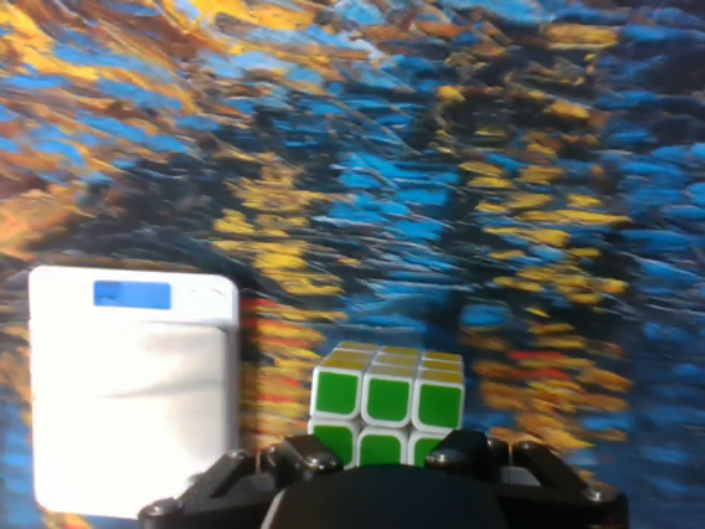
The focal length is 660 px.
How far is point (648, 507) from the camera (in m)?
0.325
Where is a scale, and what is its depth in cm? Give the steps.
Position in the image: (134, 329)
Edges: (33, 392), (237, 392)
Size in pixels = 237 − 33 = 204 px
Actual size ≈ 10.5 cm
Depth = focal length × actual size ÷ size in pixels = 660 × 10.5 ÷ 204 = 34.0 cm
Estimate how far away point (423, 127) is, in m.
0.319
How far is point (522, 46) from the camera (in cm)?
31.0
